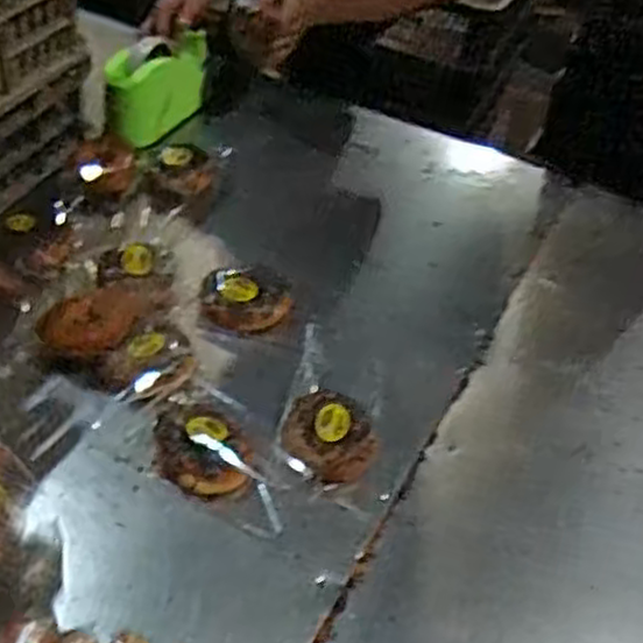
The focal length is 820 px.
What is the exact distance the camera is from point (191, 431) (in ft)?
2.56

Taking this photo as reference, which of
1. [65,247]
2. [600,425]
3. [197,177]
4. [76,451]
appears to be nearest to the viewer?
[76,451]

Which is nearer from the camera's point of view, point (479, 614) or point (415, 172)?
point (479, 614)

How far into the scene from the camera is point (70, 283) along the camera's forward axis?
95.5 cm

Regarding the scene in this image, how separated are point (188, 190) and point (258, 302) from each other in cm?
25.4

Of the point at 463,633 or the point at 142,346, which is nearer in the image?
the point at 463,633

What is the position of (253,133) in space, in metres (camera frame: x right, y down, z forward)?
(-0.101, -0.273, 1.228)

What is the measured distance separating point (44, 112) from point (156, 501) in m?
0.57

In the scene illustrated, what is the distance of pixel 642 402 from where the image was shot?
93.1 centimetres

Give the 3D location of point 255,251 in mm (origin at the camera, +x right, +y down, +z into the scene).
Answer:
(-84, -89, 1053)

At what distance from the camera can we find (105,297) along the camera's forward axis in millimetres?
888

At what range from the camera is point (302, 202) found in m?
1.14

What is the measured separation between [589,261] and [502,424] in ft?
1.10

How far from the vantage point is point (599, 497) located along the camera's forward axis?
0.82 m

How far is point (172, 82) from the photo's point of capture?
1226 mm

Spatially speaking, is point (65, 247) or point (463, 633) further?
point (65, 247)

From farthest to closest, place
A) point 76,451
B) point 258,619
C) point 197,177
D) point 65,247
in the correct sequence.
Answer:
point 197,177, point 65,247, point 76,451, point 258,619

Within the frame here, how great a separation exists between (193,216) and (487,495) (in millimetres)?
530

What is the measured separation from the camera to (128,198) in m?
1.09

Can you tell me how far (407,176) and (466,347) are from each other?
342 millimetres

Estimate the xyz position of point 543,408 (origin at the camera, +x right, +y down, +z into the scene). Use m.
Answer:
(0.244, 0.097, 0.913)

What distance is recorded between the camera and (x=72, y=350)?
86.2 cm

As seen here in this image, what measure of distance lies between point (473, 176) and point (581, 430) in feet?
1.62
